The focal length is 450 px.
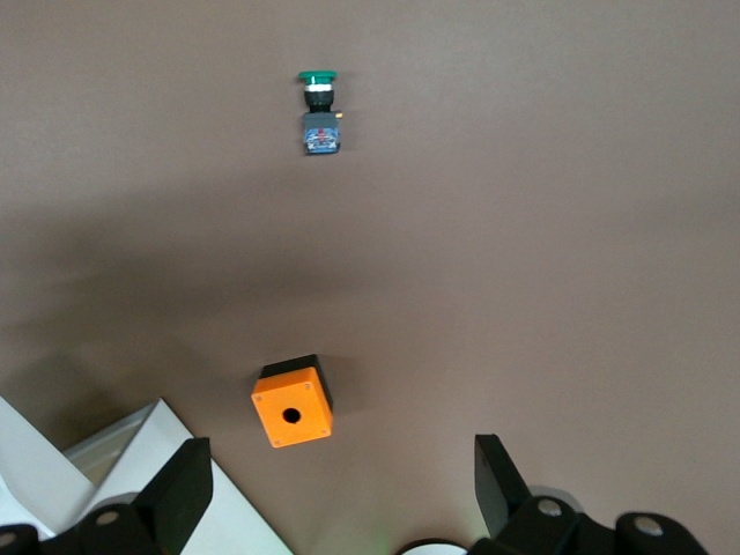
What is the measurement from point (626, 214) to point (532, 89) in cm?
18.0

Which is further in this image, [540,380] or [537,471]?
[537,471]

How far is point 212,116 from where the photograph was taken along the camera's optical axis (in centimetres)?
46.3

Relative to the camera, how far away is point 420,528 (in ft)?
2.181

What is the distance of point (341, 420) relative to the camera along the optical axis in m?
0.595

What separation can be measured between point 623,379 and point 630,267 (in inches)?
6.15

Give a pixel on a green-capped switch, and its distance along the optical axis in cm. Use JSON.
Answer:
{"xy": [318, 110], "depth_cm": 44.5}

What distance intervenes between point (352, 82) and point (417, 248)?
0.190 m

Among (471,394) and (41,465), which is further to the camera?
(471,394)

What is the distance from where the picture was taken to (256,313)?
0.540 meters

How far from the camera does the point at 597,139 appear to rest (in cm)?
47.8

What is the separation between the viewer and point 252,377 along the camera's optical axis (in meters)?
0.569

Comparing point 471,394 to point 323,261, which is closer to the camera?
point 323,261

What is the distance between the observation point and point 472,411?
23.36 inches

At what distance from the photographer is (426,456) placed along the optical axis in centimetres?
61.8

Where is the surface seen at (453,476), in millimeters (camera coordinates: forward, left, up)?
(631, -115, -280)

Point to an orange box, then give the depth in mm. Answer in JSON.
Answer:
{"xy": [291, 400], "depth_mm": 508}

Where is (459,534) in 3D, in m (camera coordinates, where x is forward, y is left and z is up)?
(0.670, -0.131, -0.386)

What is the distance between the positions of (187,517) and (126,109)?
45.6 cm

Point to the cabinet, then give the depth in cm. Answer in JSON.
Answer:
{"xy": [117, 464], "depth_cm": 45.7}
